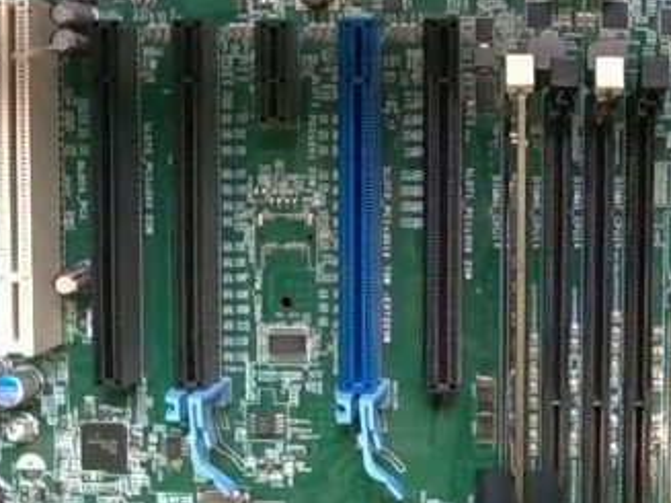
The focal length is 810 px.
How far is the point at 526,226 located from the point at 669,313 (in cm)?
4.3

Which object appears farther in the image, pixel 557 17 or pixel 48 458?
pixel 48 458

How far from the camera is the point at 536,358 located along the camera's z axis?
7.88 inches

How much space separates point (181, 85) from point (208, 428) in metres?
0.084

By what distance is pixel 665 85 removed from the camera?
0.172 metres

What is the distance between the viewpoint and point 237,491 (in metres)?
0.210

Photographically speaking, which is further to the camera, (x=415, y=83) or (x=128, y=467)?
(x=128, y=467)

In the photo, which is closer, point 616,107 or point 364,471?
point 616,107

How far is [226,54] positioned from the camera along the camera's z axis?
8.15 inches

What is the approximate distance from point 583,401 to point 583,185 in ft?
0.178

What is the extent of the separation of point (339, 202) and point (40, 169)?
7.3cm

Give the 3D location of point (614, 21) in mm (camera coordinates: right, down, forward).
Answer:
(69, -57, 190)

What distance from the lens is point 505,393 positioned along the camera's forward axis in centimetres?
20.4

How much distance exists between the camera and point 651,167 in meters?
0.189

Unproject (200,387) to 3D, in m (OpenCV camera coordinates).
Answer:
(-0.032, 0.033, 0.208)

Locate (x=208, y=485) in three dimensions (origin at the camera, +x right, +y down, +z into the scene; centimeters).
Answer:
(-3.2, 6.0, 22.0)

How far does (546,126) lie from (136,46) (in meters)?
0.105

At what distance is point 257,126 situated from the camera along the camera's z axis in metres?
0.208

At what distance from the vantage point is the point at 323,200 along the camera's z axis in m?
0.207

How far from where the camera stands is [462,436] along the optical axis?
0.680ft

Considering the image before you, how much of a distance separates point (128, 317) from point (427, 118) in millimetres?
90
